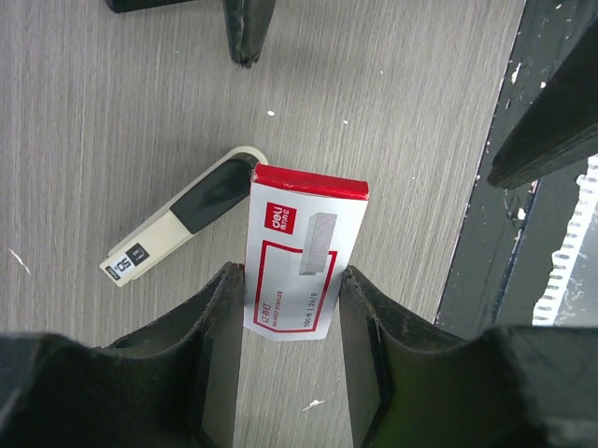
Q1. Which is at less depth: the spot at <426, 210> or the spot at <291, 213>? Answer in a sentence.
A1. Comparing how far the spot at <426, 210> and the spot at <291, 213> are from the camera, the nearer is the spot at <291, 213>.

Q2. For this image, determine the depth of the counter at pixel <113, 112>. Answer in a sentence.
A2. The camera is separated from the counter at pixel <113, 112> by 283 millimeters.

